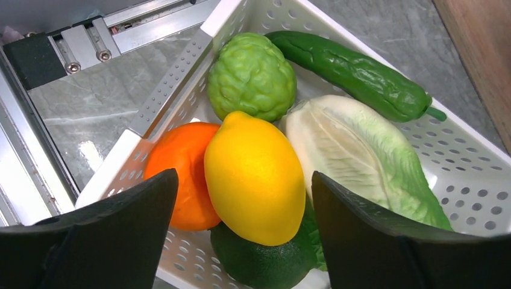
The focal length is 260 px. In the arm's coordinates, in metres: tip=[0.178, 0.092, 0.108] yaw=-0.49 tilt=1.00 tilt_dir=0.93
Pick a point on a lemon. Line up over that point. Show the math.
Lemon: pixel (252, 168)
Going straight down, the gripper lands at: (244, 176)
Offset right in the image ≈ 0.004 m
Offset up in the image ≈ 0.005 m
Image right, in the arm's axes = (cos(yaw), sin(yaw)) = (cos(-0.49), sin(-0.49)) = (0.882, -0.471)
Image up, in the arm's axes = (-sin(yaw), cos(yaw)) = (0.471, 0.882)
Move = offset right × image right + offset up × image up = 0.004 × (0.882, -0.471) + 0.005 × (0.471, 0.882) = (0.006, 0.003) m
Target = tip + move = (0.178, 0.092) + (0.006, 0.003) = (0.184, 0.095) m
Distance to move = √(0.006² + 0.003²) = 0.007 m
Lined up before moving (within 0.02 m)? 0.007 < 0.02, so yes
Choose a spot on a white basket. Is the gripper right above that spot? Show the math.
White basket: pixel (465, 165)
Going straight down, the gripper lands at: (244, 176)
Offset right in the image ≈ 0.224 m
Offset up in the image ≈ 0.011 m
Image right, in the arm's axes = (cos(yaw), sin(yaw)) = (cos(-0.49), sin(-0.49)) = (0.882, -0.471)
Image up, in the arm's axes = (-sin(yaw), cos(yaw)) = (0.471, 0.882)
Move = offset right × image right + offset up × image up = 0.224 × (0.882, -0.471) + 0.011 × (0.471, 0.882) = (0.203, -0.096) m
Target = tip + move = (0.178, 0.092) + (0.203, -0.096) = (0.381, -0.004) m
Distance to move = √(0.203² + (-0.096)²) = 0.225 m
Lined up (within 0.02 m)? 0.225 ≥ 0.02, so no
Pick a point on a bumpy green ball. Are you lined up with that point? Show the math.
Bumpy green ball: pixel (252, 77)
Going straight down, the gripper lands at: (244, 176)
Offset right in the image ≈ 0.009 m
Offset up in the image ≈ 0.068 m
Image right, in the arm's axes = (cos(yaw), sin(yaw)) = (cos(-0.49), sin(-0.49)) = (0.882, -0.471)
Image up, in the arm's axes = (-sin(yaw), cos(yaw)) = (0.471, 0.882)
Move = offset right × image right + offset up × image up = 0.009 × (0.882, -0.471) + 0.068 × (0.471, 0.882) = (0.040, 0.056) m
Target = tip + move = (0.178, 0.092) + (0.040, 0.056) = (0.218, 0.148) m
Distance to move = √(0.040² + 0.056²) = 0.069 m
Lined up (within 0.02 m)? 0.069 ≥ 0.02, so no
